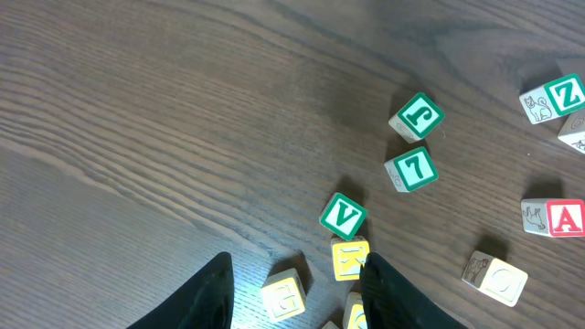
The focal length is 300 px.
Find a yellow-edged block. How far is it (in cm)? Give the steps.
Pixel: (350, 251)
Edges: (349, 241), (353, 280)
Size in pixels = sqrt((353 - 349)^2 + (280 - 241)^2) = 39 px
True size: about 3.2 cm
Distance from the camera = focal length * true size / size in pixels = 300 * 3.2 / 39 = 24.6 cm
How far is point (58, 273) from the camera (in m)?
0.289
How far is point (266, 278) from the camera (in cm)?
27.3
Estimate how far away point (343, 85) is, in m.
0.288
